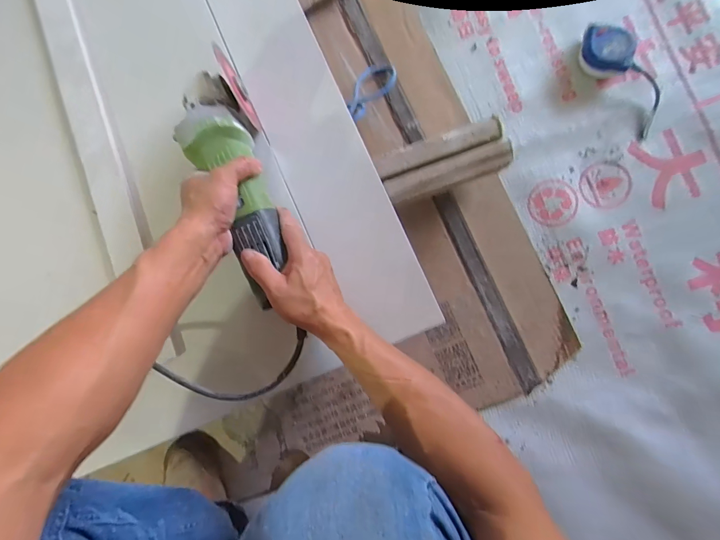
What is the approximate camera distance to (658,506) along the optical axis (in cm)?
47.6

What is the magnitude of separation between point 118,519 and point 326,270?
320 mm

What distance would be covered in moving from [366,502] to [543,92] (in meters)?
0.582

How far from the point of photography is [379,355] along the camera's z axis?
332 mm

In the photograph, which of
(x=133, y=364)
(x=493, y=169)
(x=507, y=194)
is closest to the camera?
(x=133, y=364)

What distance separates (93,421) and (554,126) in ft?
2.089

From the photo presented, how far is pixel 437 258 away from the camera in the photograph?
1.727 ft

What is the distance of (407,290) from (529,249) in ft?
0.711

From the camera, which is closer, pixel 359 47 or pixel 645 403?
pixel 645 403

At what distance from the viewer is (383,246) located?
0.433 meters

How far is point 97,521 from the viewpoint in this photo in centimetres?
31.3

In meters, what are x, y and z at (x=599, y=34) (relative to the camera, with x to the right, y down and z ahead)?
(0.339, -0.333, 0.486)

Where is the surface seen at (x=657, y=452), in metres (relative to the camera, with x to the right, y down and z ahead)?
(0.415, 0.254, 0.478)

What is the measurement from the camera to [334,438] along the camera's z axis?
53.4 cm

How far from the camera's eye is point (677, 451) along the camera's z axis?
476 millimetres

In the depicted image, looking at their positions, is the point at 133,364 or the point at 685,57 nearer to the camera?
the point at 133,364

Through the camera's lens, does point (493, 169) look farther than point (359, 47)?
No

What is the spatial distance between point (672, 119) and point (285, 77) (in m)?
0.538

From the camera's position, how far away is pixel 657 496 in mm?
476

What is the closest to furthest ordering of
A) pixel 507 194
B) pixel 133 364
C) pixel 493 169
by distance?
pixel 133 364 < pixel 493 169 < pixel 507 194

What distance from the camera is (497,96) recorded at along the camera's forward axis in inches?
20.61

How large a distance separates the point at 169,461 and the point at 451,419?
482mm

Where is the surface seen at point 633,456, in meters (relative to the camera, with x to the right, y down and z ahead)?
(0.384, 0.262, 0.483)
